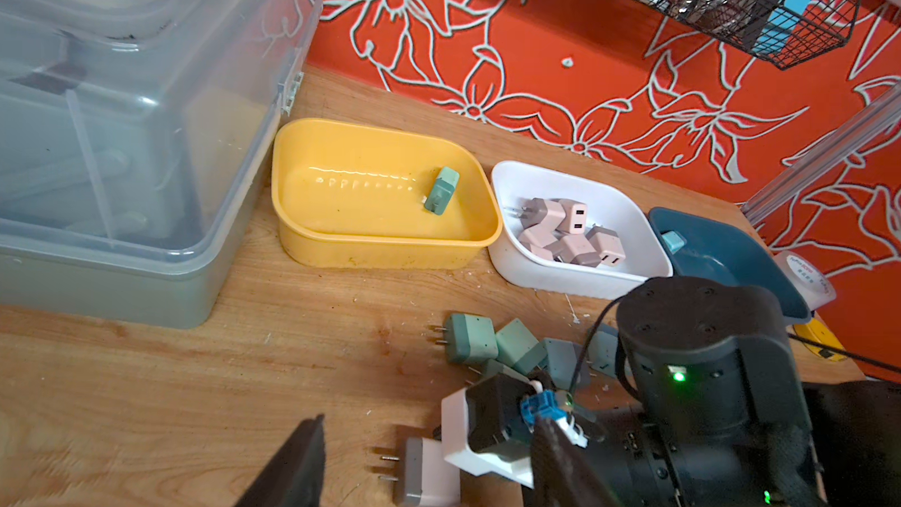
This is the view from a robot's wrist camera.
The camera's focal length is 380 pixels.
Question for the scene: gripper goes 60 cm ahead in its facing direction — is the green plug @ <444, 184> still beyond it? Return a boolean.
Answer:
False
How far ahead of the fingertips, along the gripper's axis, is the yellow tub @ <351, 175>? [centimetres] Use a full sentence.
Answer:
The forward distance from the fingertips along the gripper's axis to the yellow tub @ <351, 175> is 38.7 cm.
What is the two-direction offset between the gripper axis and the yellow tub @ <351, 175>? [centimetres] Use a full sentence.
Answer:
In the gripper's frame, pointing the fingers straight at the yellow tub @ <351, 175> calls for a shift of 8.9 cm to the left and 7.8 cm down.
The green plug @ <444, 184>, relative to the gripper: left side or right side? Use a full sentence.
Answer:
The side of the gripper that the green plug @ <444, 184> is on is the right.
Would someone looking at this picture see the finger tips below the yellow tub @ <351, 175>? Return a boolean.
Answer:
True.
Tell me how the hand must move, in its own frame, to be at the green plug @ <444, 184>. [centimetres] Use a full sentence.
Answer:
The fingertips will meet the green plug @ <444, 184> after a gripper-frame move of 2.7 cm to the right, 8.3 cm down and 37.0 cm forward.
